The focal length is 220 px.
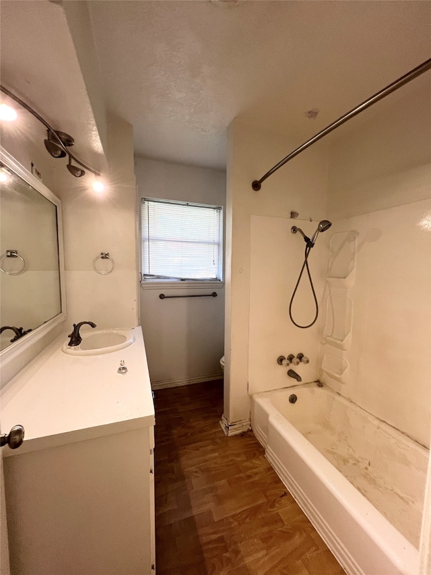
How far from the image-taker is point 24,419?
2.23 feet

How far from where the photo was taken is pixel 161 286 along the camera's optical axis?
2359 millimetres

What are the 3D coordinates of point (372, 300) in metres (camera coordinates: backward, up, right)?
(-1.56, -0.10, 1.14)

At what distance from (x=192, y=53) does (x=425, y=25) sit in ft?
3.53

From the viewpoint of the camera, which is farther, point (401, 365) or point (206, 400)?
point (206, 400)

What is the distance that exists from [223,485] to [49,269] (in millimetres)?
1761

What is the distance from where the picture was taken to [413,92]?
1.30m

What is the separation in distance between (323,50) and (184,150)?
4.31ft

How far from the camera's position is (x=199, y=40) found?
1.04 m

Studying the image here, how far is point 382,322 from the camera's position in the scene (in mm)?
1501

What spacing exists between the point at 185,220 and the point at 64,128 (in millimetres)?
1456

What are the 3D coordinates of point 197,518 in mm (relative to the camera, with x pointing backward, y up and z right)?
(-1167, -1250, -97)

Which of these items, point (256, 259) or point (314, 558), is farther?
point (256, 259)

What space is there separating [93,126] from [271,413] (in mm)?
2029

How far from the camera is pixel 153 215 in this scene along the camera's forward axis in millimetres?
2340

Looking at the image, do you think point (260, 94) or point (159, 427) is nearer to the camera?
point (260, 94)

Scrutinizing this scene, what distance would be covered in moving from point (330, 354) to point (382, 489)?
0.87 metres

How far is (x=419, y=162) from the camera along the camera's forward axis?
51.3 inches

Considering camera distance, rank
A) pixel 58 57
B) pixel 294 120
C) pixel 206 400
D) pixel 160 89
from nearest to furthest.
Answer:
pixel 58 57 → pixel 160 89 → pixel 294 120 → pixel 206 400

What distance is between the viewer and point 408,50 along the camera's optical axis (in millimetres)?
1093

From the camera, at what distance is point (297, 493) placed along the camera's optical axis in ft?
4.12

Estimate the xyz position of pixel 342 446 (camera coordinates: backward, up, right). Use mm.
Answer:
(-1583, -1167, 932)

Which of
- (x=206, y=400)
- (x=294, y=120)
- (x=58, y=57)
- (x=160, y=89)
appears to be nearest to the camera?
(x=58, y=57)
